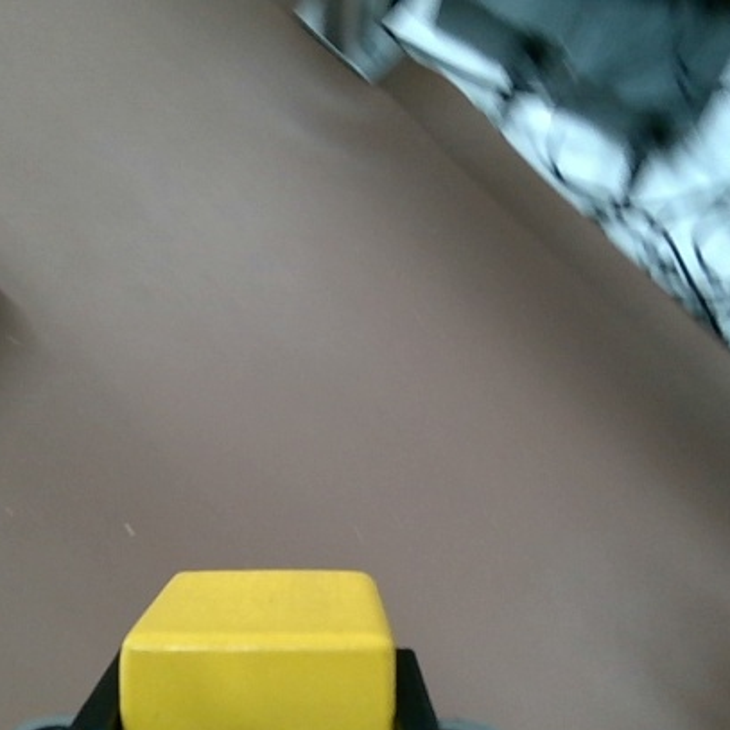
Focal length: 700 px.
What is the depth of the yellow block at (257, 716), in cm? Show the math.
True size: about 4.9 cm
Edges: (122, 716), (393, 716)
Size in pixels = 393 - 122 = 271 px
Distance from the camera = focal length * true size / size in pixels = 700 * 4.9 / 271 = 12.7 cm
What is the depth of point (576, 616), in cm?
57.5
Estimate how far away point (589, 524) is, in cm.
57.7
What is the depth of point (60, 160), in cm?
58.5
